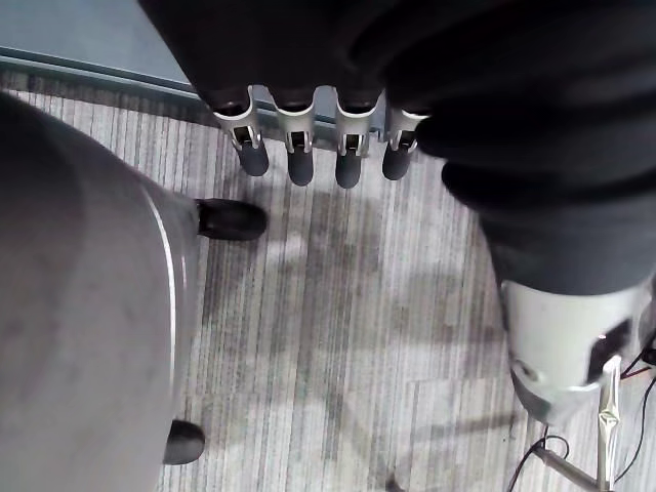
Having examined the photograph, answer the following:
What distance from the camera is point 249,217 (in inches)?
20.29

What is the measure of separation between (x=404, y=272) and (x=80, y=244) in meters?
0.570

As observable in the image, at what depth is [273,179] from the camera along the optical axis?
1.816 feet

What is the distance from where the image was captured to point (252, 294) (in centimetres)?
55.7

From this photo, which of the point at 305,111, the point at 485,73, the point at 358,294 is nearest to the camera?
the point at 485,73

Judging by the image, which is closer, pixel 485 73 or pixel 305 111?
pixel 485 73

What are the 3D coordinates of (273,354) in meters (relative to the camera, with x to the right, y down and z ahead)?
(-0.119, 0.180, 0.574)

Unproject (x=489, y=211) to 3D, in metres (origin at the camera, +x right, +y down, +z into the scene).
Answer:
(0.037, -0.011, 0.077)

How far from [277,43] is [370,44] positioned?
21 mm

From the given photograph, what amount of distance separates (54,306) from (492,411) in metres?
0.842

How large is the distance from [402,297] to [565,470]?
1.827ft

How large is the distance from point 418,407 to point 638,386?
67.7 cm

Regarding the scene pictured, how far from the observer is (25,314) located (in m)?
0.093

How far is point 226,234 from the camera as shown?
0.506 metres

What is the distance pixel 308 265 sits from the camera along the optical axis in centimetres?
58.1

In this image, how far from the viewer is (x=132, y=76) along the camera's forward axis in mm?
365

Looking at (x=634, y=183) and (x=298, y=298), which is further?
(x=298, y=298)

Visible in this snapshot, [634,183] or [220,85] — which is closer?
[634,183]

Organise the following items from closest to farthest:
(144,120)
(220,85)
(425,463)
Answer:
1. (220,85)
2. (144,120)
3. (425,463)

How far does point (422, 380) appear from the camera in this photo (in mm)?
666

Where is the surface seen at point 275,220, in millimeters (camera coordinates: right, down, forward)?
(-112, -64, 559)

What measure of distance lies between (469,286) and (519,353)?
61.6 centimetres

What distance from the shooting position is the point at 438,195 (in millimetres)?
646
